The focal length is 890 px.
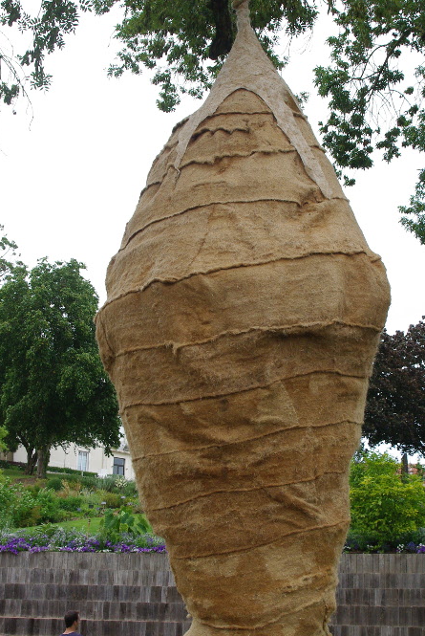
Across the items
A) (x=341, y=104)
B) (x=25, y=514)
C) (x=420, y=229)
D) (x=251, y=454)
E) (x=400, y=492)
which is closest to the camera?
(x=251, y=454)

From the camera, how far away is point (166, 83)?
8040 mm

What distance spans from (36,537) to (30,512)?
4.78 meters

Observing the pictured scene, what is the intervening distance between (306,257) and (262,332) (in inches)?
11.1

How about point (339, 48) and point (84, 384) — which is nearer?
point (339, 48)

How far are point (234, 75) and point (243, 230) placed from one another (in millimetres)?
837

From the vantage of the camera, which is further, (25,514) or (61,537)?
(25,514)

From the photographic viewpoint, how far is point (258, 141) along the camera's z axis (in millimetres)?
3067

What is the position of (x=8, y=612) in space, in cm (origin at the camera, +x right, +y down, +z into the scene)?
(-305, 439, 1328)

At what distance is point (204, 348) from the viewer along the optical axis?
2.67 metres

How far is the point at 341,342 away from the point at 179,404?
1.80 feet

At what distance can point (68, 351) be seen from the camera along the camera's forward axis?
115 ft

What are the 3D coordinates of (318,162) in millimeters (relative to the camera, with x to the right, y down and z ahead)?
(368, -540, 3113)

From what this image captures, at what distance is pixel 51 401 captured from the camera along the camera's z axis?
115 ft

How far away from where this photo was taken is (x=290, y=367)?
2.71 meters

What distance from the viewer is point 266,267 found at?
269 cm

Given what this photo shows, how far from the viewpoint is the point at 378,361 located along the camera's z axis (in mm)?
38438

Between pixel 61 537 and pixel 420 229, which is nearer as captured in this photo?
pixel 420 229

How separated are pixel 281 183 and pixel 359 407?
790 millimetres

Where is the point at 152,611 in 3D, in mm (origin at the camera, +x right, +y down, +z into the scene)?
(-864, 4211, 12801)

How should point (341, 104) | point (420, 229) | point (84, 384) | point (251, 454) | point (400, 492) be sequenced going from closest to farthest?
point (251, 454) → point (341, 104) → point (420, 229) → point (400, 492) → point (84, 384)

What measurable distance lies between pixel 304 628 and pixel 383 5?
595 centimetres

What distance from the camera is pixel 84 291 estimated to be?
121 feet
